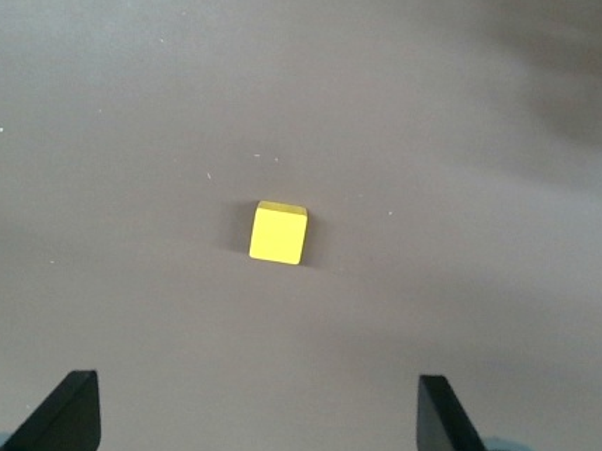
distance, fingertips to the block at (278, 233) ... 36.0 cm
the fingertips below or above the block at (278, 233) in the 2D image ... below
